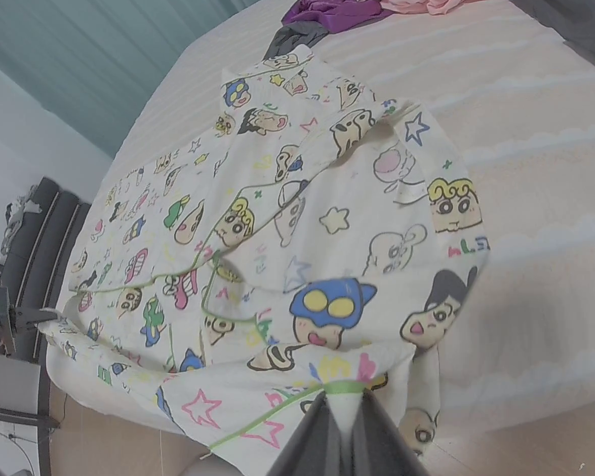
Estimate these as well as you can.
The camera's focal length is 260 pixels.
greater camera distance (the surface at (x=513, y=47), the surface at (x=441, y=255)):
The surface at (x=513, y=47).
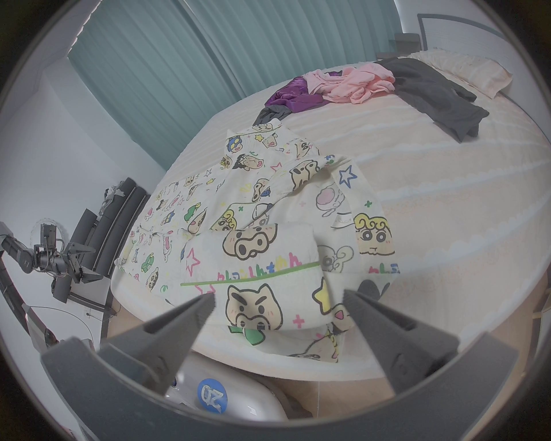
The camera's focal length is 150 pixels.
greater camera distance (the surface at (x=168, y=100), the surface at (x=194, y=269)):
The surface at (x=168, y=100).
